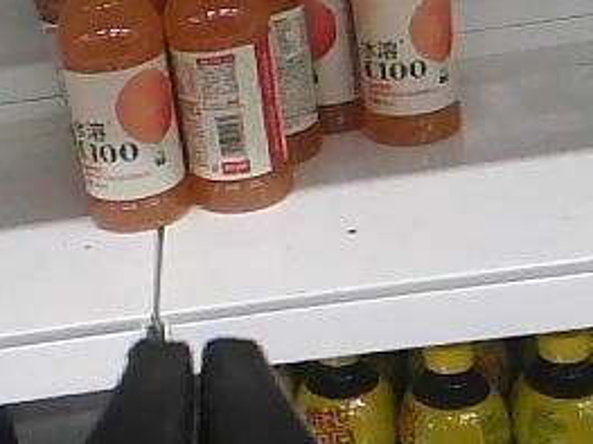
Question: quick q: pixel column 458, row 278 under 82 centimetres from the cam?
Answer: Yes

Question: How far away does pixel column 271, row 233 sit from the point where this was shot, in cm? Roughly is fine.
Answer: 65

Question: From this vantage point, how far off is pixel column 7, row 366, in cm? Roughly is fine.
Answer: 57

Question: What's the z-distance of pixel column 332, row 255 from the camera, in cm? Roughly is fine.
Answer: 62

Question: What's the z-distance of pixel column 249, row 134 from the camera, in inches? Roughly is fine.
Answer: 26

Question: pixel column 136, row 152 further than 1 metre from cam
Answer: No

